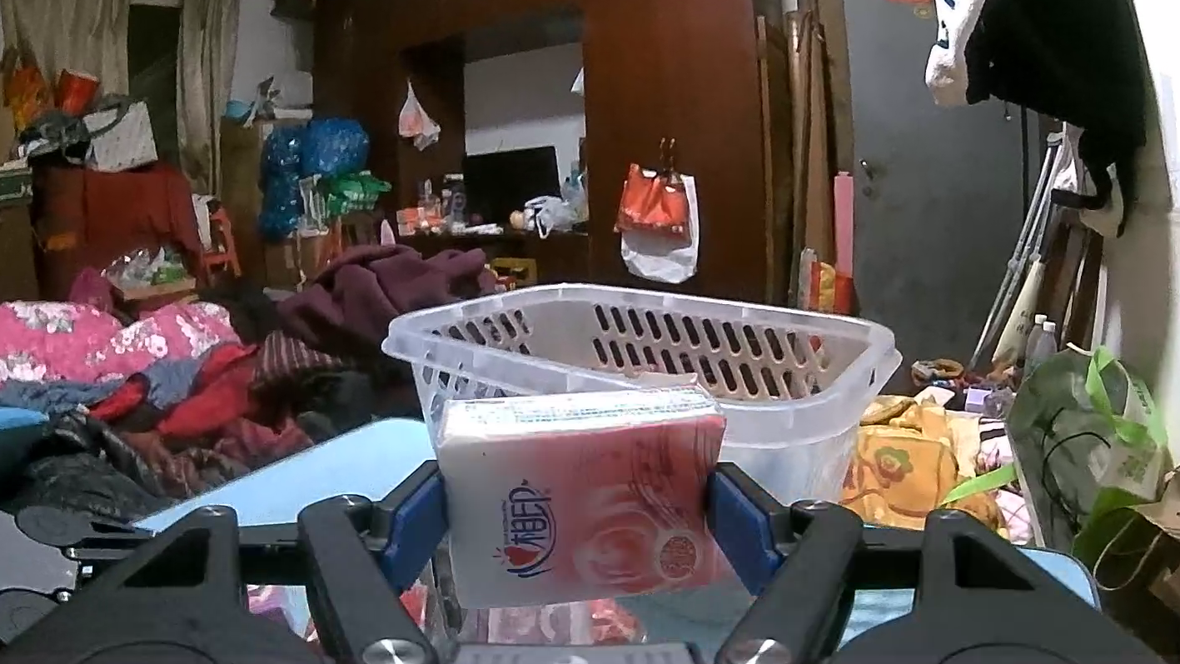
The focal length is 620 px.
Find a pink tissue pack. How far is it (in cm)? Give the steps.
Position in the image: (576, 496)
Endpoints: (447, 506), (703, 490)
Apparent size = √((703 - 447)² + (506 - 490)²) = 256 px
Physical size ≈ 5.4 cm
Distance = focal length × physical size / apparent size = 620 × 5.4 / 256 = 13.1 cm
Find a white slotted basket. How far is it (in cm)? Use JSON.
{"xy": [794, 380], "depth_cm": 39.9}
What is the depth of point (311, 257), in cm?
305.7
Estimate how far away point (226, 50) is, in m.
3.263
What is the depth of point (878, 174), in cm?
236.3
